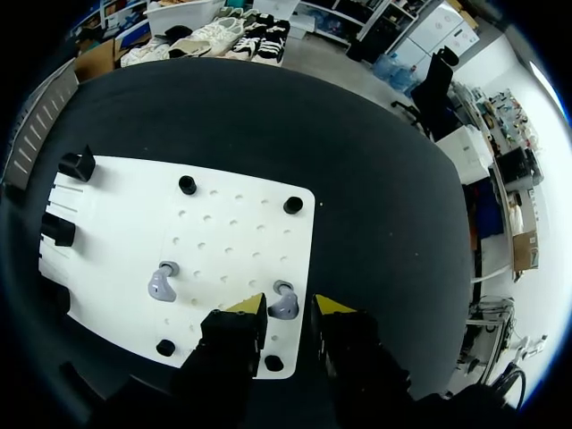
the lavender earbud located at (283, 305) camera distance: 10cm.
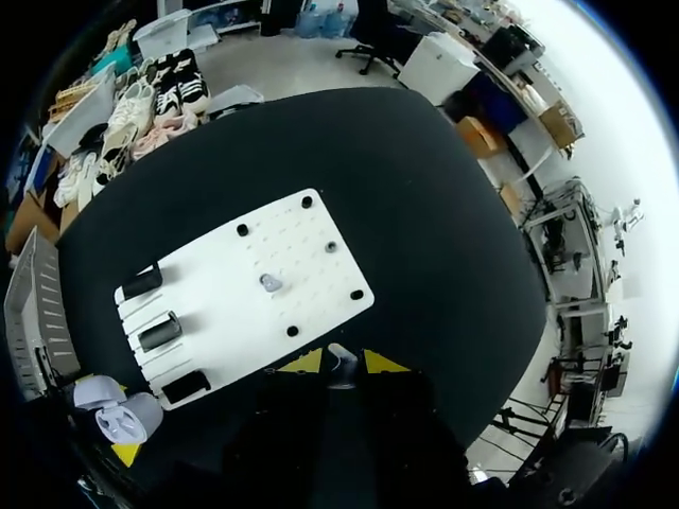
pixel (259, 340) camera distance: 21cm.
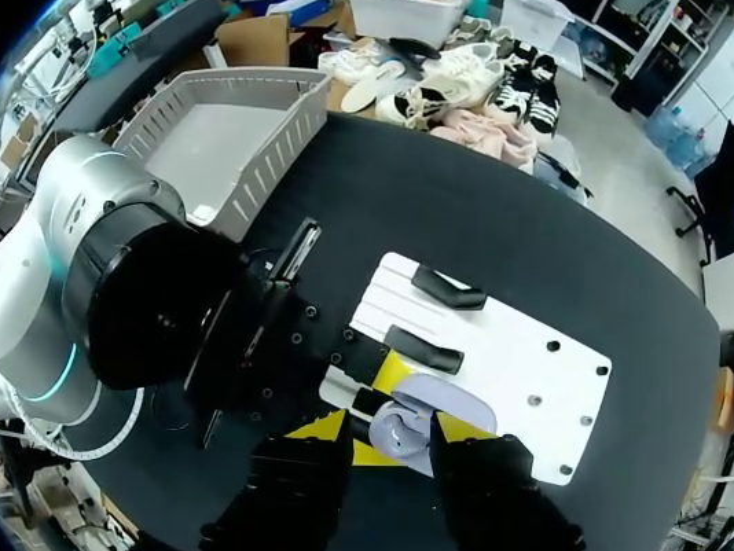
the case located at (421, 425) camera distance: 11cm.
